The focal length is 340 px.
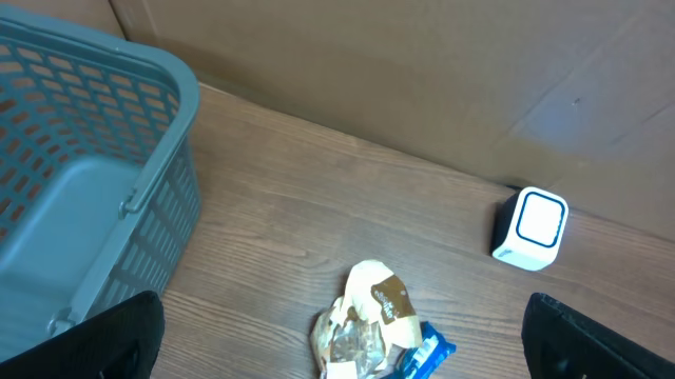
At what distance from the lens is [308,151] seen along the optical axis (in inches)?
26.09

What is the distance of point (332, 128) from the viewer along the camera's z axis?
0.694 metres

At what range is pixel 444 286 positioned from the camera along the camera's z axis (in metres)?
0.584

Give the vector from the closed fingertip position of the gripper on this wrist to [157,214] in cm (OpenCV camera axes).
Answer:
(-19.4, -0.9, 27.0)

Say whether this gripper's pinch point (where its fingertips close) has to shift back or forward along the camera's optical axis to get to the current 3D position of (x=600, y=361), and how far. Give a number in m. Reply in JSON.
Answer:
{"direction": "back", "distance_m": 0.030}

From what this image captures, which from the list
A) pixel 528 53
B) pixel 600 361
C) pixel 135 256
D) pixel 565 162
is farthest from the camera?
pixel 565 162

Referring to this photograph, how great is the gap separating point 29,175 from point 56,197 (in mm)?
59

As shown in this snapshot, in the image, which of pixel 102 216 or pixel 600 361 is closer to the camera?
pixel 600 361

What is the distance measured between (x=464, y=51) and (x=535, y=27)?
8.8cm

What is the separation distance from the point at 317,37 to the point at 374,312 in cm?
42.9

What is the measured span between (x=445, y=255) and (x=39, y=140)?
2.189 ft

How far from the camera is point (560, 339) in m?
0.077

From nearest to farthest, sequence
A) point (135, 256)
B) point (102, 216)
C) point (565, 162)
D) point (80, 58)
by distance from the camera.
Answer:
point (135, 256)
point (80, 58)
point (102, 216)
point (565, 162)

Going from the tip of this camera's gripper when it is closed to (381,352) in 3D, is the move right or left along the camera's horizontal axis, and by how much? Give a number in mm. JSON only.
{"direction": "right", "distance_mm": 61}

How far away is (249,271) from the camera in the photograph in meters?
0.549

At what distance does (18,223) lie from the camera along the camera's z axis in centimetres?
51.4

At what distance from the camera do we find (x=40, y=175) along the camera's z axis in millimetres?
526

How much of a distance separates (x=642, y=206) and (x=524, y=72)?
396mm

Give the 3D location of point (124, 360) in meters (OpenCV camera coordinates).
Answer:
(-0.046, 0.036, 0.073)

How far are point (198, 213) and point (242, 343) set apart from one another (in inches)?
8.18

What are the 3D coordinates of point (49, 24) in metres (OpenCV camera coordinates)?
(-0.302, -0.173, 0.353)

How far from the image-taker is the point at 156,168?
30.3 centimetres

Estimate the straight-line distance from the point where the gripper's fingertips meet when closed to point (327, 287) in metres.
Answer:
0.476

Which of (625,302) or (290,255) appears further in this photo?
(625,302)

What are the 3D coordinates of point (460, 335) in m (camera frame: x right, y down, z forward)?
(0.196, 0.234, 0.551)

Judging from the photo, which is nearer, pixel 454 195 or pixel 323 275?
pixel 323 275

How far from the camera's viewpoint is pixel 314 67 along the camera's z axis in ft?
1.943
